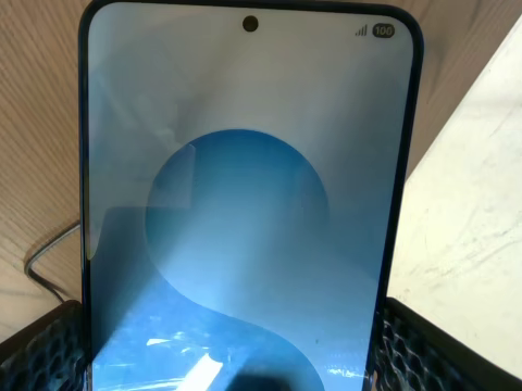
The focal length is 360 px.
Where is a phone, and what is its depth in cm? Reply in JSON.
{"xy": [247, 96], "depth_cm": 7.6}
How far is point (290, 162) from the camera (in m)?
0.079
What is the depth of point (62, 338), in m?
0.083
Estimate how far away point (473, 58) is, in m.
0.352
